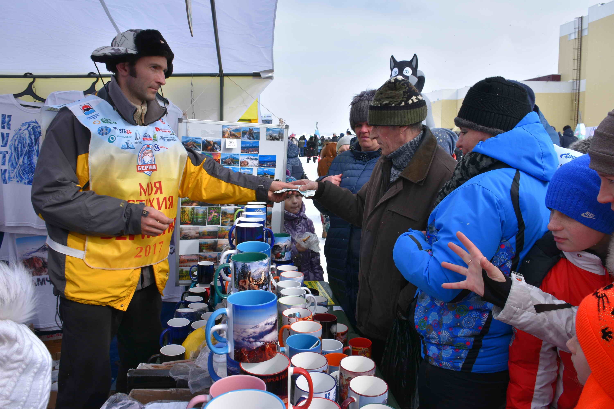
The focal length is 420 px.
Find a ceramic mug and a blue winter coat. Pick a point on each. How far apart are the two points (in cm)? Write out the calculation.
Ceramic mug: at (247, 327), depth: about 85.7 cm
Blue winter coat: at (492, 233), depth: about 113.8 cm
Difference in the image plane: about 64.0 cm
Depth difference = 113.8 - 85.7 = 28.1 cm
Straight-line distance = sqrt(difference in the image plane^2 + depth difference^2) = sqrt(64.0^2 + 28.1^2) = 69.9 cm
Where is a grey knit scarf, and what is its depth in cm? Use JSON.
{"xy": [465, 172], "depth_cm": 126.4}
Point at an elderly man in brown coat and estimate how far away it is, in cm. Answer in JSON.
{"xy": [388, 202], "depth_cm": 158.0}
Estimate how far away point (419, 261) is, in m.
1.211
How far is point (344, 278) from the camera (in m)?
2.275
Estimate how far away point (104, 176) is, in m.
1.527
